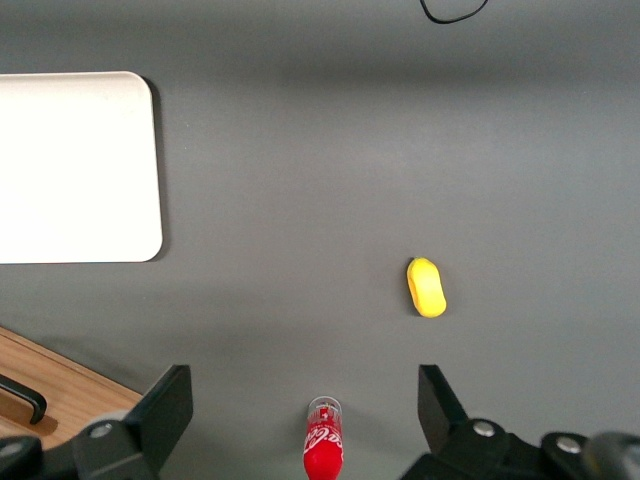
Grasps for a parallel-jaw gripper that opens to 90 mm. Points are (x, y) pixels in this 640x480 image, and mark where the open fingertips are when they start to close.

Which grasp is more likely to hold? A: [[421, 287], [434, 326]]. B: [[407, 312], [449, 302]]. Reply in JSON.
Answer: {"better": "B", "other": "finger_hits_object"}

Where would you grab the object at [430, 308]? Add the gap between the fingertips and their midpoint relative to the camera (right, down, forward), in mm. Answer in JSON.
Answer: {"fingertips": [[402, 290], [443, 281]], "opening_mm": 61, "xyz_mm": [142, 66, 560]}

